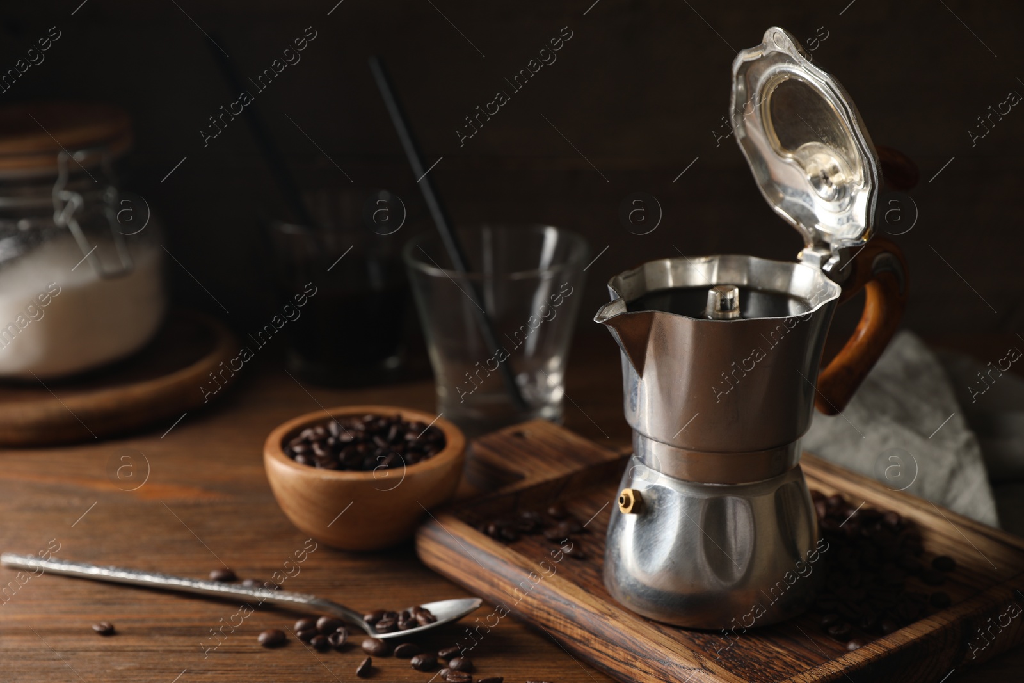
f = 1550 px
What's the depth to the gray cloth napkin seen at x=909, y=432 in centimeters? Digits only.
71.6

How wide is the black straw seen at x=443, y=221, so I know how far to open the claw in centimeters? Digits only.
0.6

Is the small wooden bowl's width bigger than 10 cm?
no

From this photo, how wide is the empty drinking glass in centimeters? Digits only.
7.8

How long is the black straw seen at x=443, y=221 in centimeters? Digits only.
18.7

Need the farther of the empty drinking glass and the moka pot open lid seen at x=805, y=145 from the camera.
empty drinking glass

